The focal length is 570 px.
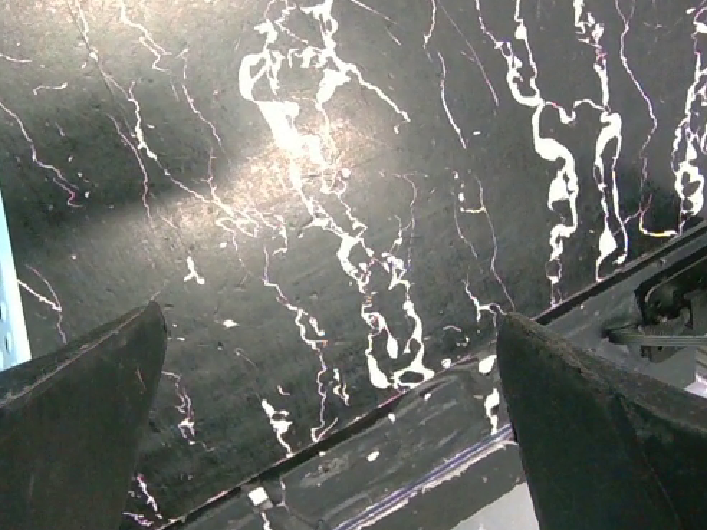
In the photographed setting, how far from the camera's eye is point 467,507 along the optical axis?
1.336 ft

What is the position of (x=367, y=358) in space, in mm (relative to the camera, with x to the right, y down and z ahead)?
(8, 55, 332)

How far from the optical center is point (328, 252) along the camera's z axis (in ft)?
0.983

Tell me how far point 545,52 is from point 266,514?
1.033 feet

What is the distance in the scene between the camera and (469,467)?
394 millimetres

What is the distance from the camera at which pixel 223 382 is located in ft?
0.984

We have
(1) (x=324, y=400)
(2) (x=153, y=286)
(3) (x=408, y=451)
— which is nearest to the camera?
(2) (x=153, y=286)

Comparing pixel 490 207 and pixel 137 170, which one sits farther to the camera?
pixel 490 207

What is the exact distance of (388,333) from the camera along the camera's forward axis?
0.332 m

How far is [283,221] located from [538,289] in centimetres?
17.9

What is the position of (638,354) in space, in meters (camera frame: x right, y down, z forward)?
(0.213, 0.067, 0.427)

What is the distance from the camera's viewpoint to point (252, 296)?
29.1 centimetres

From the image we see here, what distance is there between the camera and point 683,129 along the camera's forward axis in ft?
1.220

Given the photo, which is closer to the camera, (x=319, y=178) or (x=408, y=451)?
(x=319, y=178)

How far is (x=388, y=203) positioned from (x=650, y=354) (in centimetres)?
25.6

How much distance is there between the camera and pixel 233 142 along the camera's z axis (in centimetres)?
26.2

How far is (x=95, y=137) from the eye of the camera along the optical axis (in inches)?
9.37

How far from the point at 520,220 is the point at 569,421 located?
252 millimetres

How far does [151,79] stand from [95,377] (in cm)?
17.2

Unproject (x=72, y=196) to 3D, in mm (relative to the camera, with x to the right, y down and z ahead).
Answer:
(-123, -30, 242)

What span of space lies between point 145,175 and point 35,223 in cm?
5.1

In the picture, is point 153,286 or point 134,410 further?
point 153,286

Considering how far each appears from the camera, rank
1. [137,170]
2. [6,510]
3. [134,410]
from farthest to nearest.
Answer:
[137,170]
[134,410]
[6,510]
